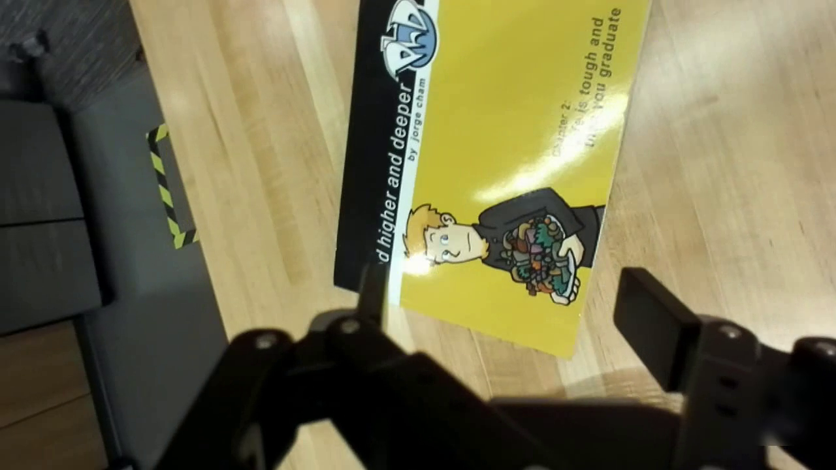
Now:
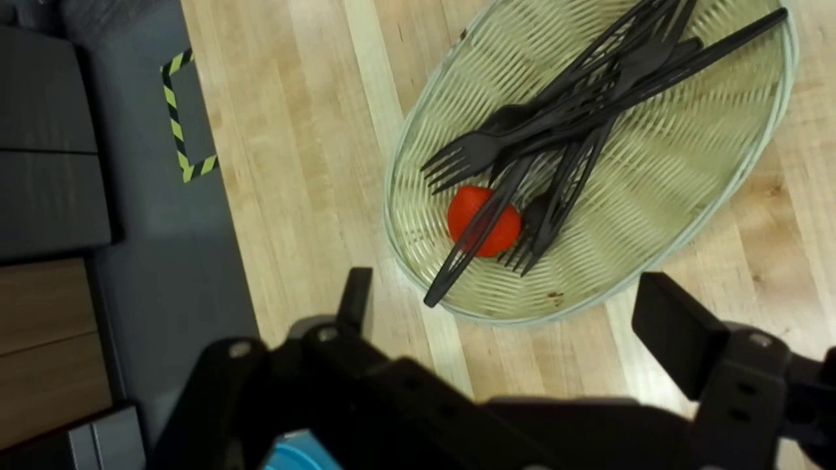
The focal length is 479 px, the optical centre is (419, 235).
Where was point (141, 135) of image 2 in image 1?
[128, 198]
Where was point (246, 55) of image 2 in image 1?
hidden
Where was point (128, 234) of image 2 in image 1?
[118, 295]
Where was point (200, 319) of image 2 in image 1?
[197, 383]
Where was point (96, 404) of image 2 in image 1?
[94, 465]
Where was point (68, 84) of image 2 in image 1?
[50, 148]
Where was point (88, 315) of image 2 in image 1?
[80, 381]
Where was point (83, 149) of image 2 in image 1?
[69, 215]
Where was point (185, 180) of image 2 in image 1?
[177, 246]
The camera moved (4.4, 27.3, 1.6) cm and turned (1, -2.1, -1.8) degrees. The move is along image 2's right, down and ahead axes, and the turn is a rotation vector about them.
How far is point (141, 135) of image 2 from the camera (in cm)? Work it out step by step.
In image 1: (128, 198)
Lens distortion: small
Corrected for the turn = (128, 198) rotated by (-1, 2.1, 1.8) degrees = (153, 198)
Disparity in y = 198 - 135 = 63 px
Pixels from centre = 198 - 235 = -37 px
Depth = (focal length * move down - pixels from centre * move ahead) / disparity = (479 * 27.3 - (-37) * 1.6) / 63 = (13076.7 - (-59.2)) / 63 = 13135.9 / 63 = 208.5 cm
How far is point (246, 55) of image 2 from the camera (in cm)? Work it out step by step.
In image 1: hidden, so can't triangulate
Estimated depth ≈ 43.5 cm
